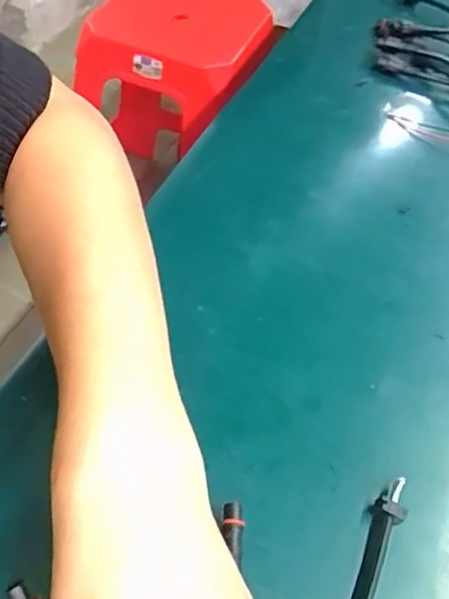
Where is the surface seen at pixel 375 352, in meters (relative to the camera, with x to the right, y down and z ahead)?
(0.082, 0.030, 0.343)

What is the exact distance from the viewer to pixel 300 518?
0.285 metres

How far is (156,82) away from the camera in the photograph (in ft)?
3.275

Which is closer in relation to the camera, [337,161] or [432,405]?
[432,405]

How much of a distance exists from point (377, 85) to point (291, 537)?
37.5cm

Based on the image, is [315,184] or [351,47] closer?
[315,184]

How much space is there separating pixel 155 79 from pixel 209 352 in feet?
2.572

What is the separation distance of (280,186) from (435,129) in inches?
6.63

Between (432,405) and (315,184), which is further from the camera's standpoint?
(315,184)

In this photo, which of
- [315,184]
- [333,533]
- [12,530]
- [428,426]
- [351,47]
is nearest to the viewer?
[12,530]

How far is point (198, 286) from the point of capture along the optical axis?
1.138 feet

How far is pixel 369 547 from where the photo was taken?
10.41 inches

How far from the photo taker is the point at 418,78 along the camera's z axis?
52.3cm

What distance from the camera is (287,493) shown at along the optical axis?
0.951 feet

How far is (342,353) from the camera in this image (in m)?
0.340

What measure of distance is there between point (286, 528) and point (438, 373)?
0.404 ft

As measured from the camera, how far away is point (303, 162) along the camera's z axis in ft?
1.376

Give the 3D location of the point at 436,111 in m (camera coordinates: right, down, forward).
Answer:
(0.166, -0.149, 0.512)

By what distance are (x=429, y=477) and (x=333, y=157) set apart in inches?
8.87

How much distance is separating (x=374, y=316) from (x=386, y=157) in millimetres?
142

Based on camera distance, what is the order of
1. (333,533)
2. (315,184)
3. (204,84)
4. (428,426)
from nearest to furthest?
(333,533) → (428,426) → (315,184) → (204,84)

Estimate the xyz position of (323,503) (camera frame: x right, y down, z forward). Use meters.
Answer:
(0.046, 0.097, 0.288)

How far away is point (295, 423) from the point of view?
12.17 inches
